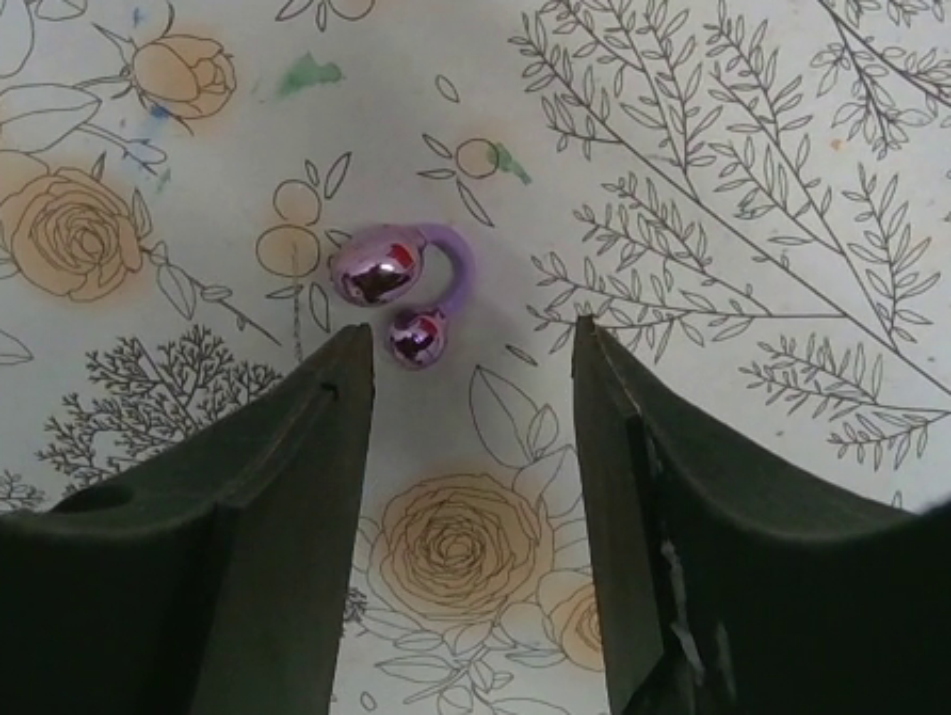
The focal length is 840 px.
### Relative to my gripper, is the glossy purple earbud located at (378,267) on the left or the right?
Left.

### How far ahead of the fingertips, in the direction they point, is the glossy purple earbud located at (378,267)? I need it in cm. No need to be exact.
About 2 cm.

